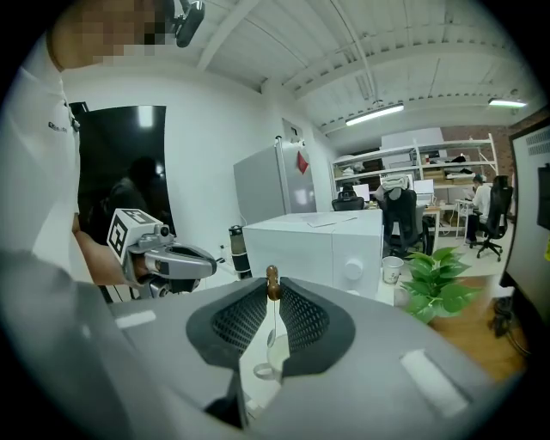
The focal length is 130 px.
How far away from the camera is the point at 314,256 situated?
30.0 cm

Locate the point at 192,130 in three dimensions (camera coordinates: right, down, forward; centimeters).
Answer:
(-71.7, -75.7, 89.0)

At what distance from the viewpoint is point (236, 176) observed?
1143 millimetres

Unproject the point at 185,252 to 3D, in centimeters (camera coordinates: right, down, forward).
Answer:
(-15.9, 6.2, 19.8)

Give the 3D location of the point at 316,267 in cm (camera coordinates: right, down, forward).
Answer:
(10.1, 12.4, 30.0)

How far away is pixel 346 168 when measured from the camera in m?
2.781

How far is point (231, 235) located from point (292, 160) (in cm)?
69.2

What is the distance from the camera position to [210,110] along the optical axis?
98.2cm

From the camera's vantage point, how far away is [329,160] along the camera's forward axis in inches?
119.91

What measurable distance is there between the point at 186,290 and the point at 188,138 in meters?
1.189

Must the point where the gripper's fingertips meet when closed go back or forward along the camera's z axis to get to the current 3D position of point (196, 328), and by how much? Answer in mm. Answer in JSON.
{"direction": "back", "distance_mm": 69}

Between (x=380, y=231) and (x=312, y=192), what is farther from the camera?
(x=312, y=192)

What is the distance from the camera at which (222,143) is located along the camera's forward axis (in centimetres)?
108.5

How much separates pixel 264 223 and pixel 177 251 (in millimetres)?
352

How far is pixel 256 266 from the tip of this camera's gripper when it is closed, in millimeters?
425

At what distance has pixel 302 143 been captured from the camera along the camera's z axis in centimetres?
177.9

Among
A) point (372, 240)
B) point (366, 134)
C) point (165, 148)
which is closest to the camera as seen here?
point (372, 240)

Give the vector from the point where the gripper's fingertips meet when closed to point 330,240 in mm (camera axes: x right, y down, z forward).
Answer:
(125, -4, 158)

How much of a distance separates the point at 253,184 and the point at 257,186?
0.046 metres

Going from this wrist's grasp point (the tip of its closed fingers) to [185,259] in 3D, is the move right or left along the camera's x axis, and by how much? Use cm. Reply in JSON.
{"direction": "left", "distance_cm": 12.1}

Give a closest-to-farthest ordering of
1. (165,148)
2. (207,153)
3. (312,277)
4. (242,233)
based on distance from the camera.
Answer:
(312,277), (242,233), (165,148), (207,153)

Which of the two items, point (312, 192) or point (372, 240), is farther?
point (312, 192)

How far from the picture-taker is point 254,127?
1.337 meters

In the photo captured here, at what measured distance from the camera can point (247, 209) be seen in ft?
3.695

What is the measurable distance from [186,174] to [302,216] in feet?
3.074

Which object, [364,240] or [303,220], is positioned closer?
[364,240]

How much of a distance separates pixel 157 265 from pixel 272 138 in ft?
5.749
